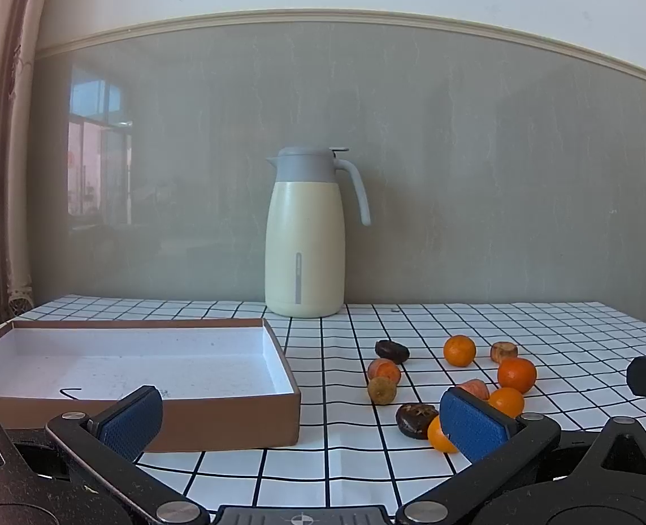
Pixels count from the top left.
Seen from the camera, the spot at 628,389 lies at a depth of 37.9 cm.
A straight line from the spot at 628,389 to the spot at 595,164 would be 58.1 cm long.
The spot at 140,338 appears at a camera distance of 46.2 cm.
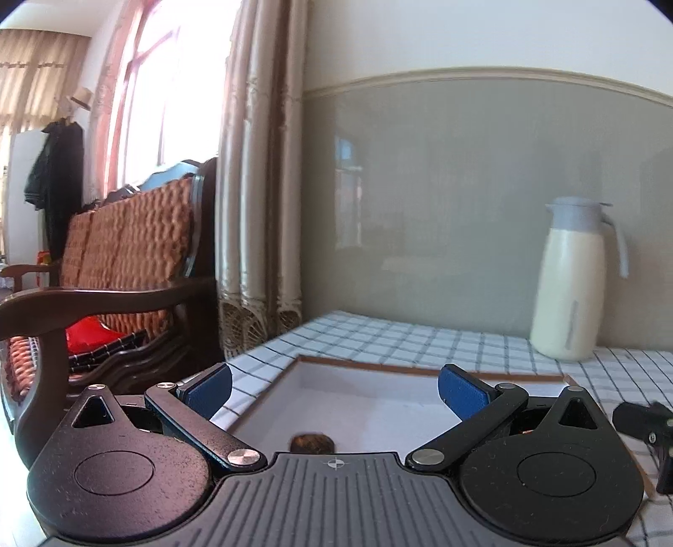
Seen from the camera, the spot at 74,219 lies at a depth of 139.0 cm.
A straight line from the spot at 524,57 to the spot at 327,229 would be 63.0 cm long.
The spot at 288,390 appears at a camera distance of 32.2 cm.
